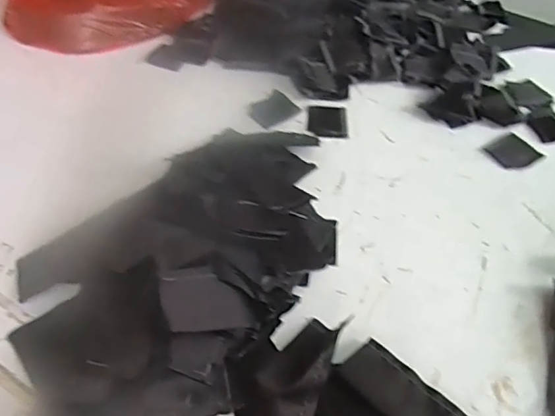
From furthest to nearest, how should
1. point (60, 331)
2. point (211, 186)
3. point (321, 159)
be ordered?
point (321, 159), point (211, 186), point (60, 331)

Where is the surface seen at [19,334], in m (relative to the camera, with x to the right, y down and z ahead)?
(-0.217, 0.106, 0.425)

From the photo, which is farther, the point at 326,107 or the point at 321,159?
the point at 326,107

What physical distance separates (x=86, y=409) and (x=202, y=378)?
0.285 feet

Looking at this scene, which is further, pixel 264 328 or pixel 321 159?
pixel 321 159

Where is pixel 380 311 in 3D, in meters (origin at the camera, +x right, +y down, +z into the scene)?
(0.092, 0.092, 0.451)

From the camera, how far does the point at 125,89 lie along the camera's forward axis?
636 mm

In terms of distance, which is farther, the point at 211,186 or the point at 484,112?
the point at 484,112

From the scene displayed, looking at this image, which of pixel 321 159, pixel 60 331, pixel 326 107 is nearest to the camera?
pixel 60 331

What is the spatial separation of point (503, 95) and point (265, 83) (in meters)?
0.302

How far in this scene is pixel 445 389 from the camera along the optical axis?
16.06 inches

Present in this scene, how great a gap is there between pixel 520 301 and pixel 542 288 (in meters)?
0.025

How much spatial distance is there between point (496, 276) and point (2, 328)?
445 millimetres

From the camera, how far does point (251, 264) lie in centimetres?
41.5

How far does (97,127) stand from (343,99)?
30.0cm

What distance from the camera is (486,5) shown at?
0.793m

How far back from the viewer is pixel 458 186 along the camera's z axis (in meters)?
0.552

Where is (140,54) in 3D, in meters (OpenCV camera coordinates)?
(-0.186, -0.209, 0.687)

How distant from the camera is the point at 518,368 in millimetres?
422

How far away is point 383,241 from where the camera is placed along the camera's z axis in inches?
19.66

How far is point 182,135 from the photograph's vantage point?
59.2 centimetres

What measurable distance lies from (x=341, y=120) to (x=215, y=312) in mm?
321

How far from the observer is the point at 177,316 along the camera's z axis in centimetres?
36.4
